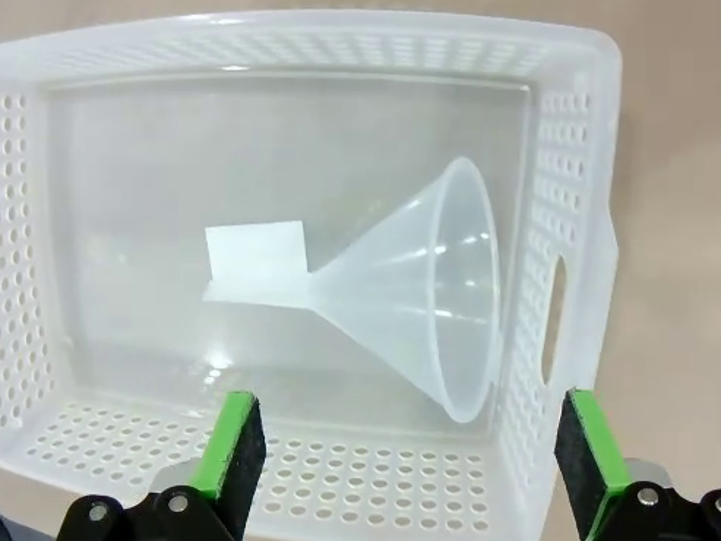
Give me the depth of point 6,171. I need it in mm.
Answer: 239 mm
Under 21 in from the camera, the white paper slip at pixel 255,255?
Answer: yes
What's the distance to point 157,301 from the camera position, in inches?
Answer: 10.9 in
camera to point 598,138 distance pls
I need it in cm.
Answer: 16.1 cm
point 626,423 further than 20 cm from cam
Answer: yes
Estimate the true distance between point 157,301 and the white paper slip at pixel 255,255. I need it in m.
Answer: 0.066 m
